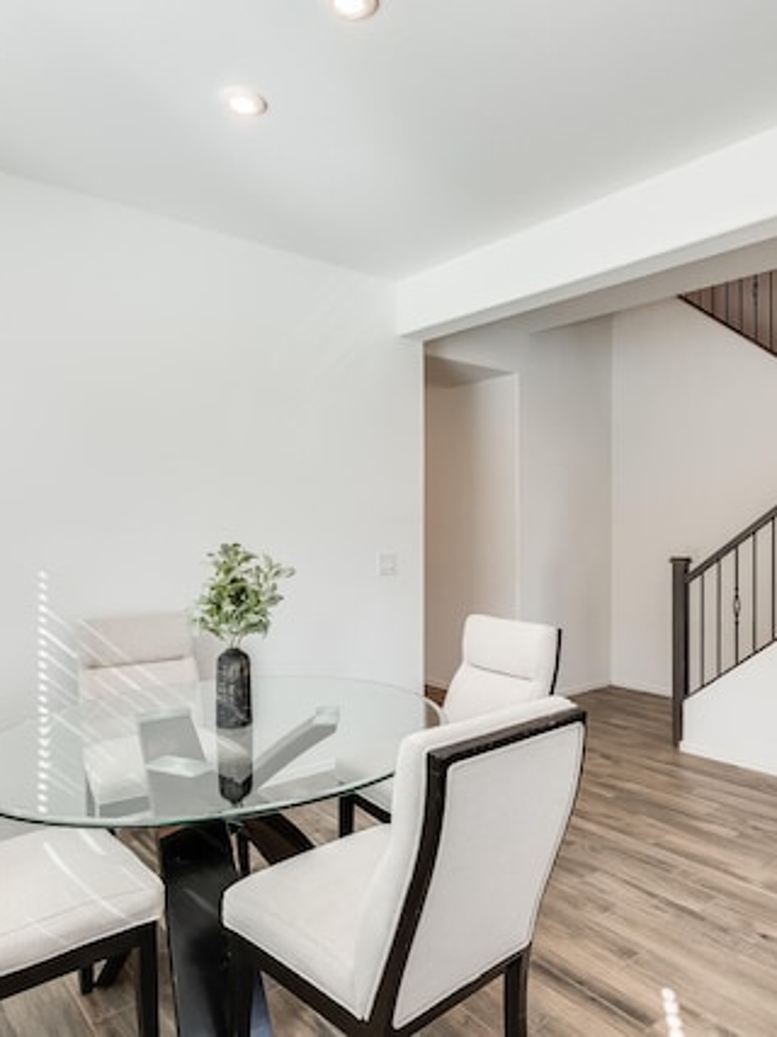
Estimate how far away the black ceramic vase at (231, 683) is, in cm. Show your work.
Opposite edges: (234, 646), (234, 730)
True size ≈ 25.8 cm
Size in the image = 730 − 646 = 84 px
Focal length ≈ 740 px
Depth = focal length × true size ÷ size in the image = 740 × 25.8 ÷ 84 = 227.3 cm
